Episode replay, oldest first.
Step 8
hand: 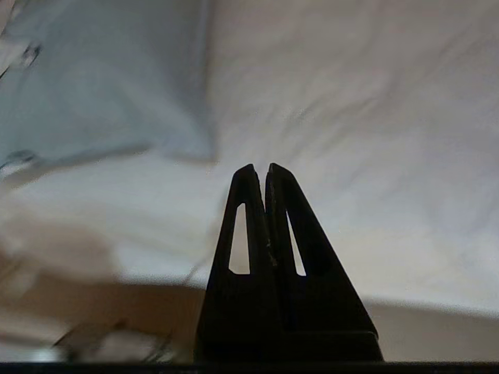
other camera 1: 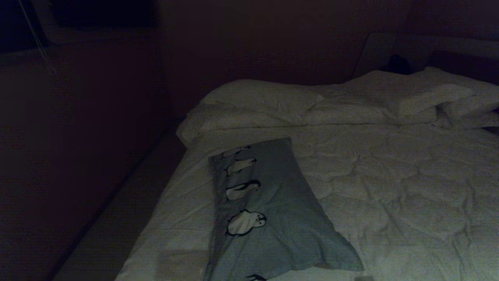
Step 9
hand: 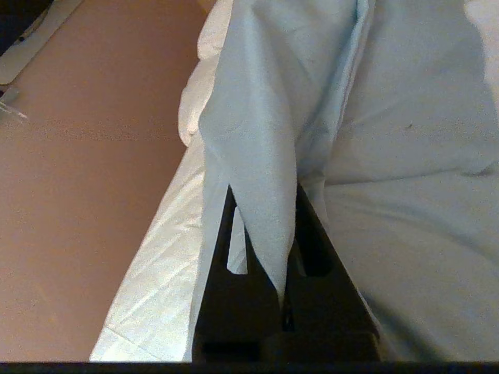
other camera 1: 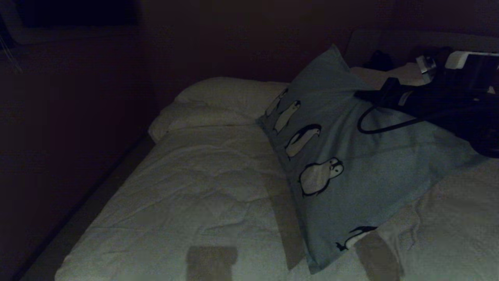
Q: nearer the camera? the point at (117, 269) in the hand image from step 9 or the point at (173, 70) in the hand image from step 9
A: Comparing how far the point at (117, 269) in the hand image from step 9 and the point at (173, 70) in the hand image from step 9 are from the camera, the nearer is the point at (117, 269) in the hand image from step 9.
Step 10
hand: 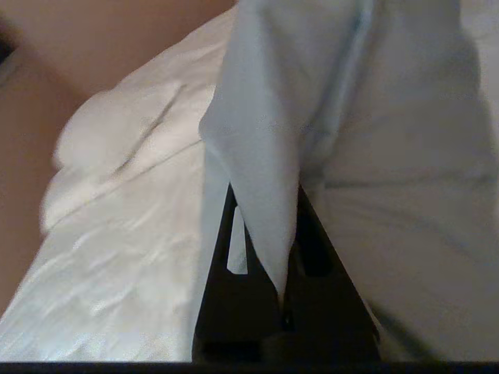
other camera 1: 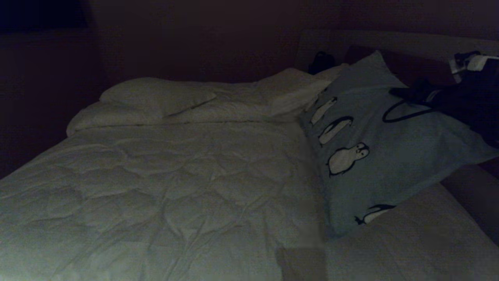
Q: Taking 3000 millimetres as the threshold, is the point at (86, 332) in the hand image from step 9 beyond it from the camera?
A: no
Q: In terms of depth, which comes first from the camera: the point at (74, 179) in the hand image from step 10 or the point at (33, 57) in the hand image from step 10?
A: Between the point at (74, 179) in the hand image from step 10 and the point at (33, 57) in the hand image from step 10, the one more in the foreground is the point at (74, 179) in the hand image from step 10.
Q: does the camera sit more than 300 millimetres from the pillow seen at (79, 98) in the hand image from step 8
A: yes
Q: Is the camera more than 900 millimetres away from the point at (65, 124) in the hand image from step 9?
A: yes
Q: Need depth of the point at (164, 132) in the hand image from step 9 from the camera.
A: The point at (164, 132) in the hand image from step 9 appears at a camera distance of 1946 millimetres.
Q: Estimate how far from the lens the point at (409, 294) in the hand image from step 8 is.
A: The point at (409, 294) in the hand image from step 8 is at a depth of 433 millimetres.
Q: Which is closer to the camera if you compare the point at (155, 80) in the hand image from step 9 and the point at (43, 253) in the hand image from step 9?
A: Of the point at (43, 253) in the hand image from step 9 and the point at (155, 80) in the hand image from step 9, the one nearer the lens is the point at (43, 253) in the hand image from step 9.
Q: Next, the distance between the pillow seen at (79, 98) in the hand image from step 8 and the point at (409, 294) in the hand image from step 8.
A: The pillow seen at (79, 98) in the hand image from step 8 and the point at (409, 294) in the hand image from step 8 are 471 millimetres apart.
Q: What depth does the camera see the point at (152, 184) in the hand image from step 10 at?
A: Along the camera's viewing axis, the point at (152, 184) in the hand image from step 10 is 1114 millimetres out.
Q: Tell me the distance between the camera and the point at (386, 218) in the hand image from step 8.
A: By my estimate, the point at (386, 218) in the hand image from step 8 is 416 millimetres from the camera.
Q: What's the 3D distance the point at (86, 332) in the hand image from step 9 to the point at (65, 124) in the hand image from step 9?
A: In the real scene, the point at (86, 332) in the hand image from step 9 and the point at (65, 124) in the hand image from step 9 are separated by 987 millimetres, point to point.
